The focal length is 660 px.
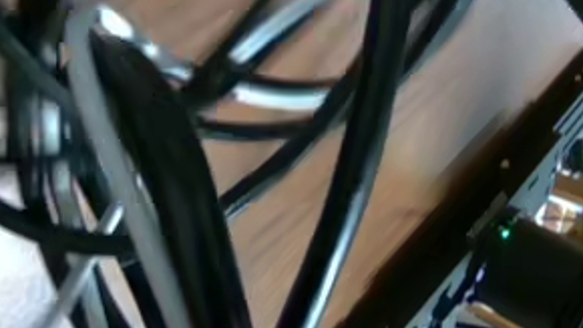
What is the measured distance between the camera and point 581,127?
50.8 cm

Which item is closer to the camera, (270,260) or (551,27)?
(270,260)

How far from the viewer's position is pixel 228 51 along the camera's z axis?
7.99 inches

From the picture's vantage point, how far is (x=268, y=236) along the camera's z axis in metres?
0.273

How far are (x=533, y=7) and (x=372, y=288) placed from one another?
0.195 meters

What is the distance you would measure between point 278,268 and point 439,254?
0.148m

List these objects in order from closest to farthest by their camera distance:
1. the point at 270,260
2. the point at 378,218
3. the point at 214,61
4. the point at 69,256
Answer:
1. the point at 69,256
2. the point at 214,61
3. the point at 270,260
4. the point at 378,218

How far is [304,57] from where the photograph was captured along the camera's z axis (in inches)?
9.31

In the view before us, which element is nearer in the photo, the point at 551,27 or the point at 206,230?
the point at 206,230

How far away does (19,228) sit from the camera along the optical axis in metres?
0.153

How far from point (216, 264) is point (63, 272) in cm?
12.3

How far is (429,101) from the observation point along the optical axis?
0.338 meters

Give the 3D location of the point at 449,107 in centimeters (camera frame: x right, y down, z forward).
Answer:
(8.5, -3.1, 36.2)

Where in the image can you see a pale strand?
(89, 79)

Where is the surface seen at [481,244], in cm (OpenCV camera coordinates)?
(11.7, 5.0, 41.0)

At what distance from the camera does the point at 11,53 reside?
141 millimetres

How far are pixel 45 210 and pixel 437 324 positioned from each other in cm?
29.8

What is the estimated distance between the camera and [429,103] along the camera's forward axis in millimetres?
339
